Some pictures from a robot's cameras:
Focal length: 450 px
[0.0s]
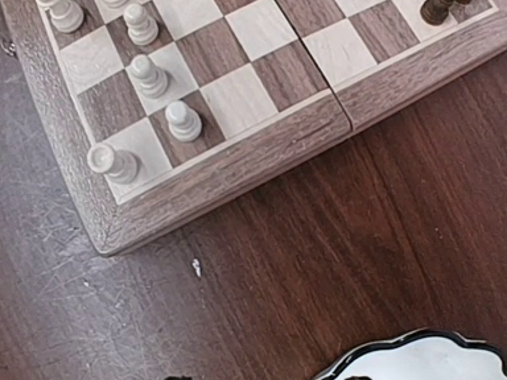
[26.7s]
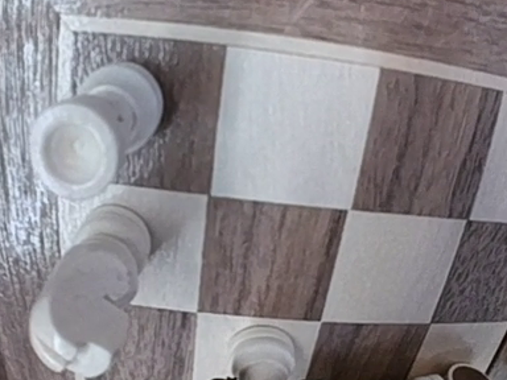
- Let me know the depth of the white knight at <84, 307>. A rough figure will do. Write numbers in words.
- Seven centimetres.
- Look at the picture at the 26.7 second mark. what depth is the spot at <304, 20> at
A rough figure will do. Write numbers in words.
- Eight centimetres.
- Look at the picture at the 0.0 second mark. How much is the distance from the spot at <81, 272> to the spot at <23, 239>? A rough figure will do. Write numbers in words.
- Four centimetres.
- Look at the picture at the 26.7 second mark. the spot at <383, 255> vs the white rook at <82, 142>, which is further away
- The spot at <383, 255>.
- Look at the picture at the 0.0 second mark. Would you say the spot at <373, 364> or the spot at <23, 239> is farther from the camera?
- The spot at <23, 239>.
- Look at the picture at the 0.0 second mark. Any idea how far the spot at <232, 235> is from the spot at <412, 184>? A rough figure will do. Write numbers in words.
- Ten centimetres.
